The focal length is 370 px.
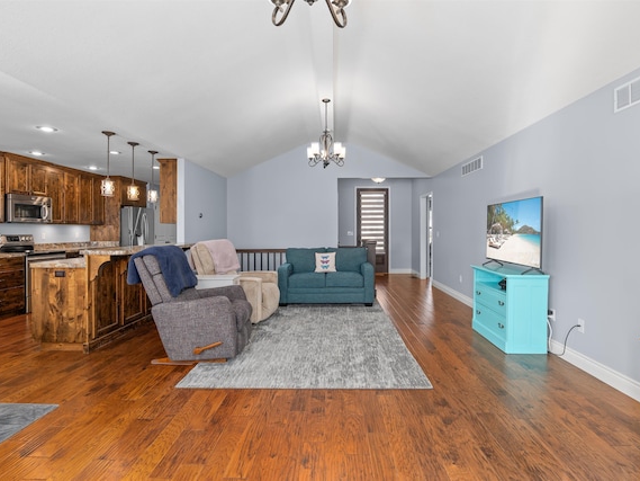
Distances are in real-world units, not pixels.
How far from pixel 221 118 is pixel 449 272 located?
454 cm

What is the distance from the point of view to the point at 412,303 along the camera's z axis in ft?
19.2

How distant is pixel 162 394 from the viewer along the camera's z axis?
8.76 ft

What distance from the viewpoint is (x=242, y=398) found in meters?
2.59

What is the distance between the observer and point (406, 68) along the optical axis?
3619 mm

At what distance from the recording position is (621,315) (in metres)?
2.67

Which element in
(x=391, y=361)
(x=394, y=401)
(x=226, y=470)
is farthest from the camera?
(x=391, y=361)

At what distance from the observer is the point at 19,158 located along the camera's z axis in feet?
17.4

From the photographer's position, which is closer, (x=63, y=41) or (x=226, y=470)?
(x=226, y=470)

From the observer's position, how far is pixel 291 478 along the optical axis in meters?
1.75

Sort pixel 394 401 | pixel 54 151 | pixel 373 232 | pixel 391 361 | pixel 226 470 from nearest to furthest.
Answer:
1. pixel 226 470
2. pixel 394 401
3. pixel 391 361
4. pixel 54 151
5. pixel 373 232

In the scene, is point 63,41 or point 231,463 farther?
point 63,41

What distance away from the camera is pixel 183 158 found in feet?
18.6

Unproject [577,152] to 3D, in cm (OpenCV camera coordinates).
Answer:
(222, -75, 314)

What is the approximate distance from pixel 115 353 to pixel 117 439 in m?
1.73

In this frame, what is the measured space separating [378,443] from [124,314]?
339 cm

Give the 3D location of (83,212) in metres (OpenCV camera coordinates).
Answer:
(-4.08, -0.49, 6.47)

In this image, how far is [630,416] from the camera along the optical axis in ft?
7.46

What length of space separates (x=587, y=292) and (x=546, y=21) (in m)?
2.10

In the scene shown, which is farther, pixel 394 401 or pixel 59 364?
pixel 59 364

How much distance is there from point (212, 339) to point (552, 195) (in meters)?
3.40

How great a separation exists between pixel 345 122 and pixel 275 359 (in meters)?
4.31

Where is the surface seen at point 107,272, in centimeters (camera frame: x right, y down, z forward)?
(-224, 33, 395)
